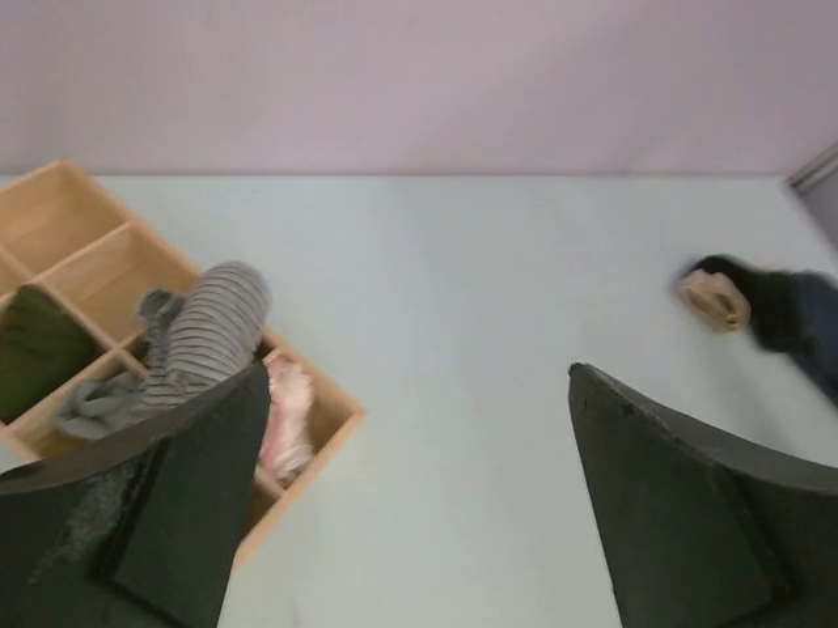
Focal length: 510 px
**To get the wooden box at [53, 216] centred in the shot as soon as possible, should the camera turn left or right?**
Left.

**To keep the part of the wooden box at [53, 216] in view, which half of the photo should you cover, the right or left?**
Right.

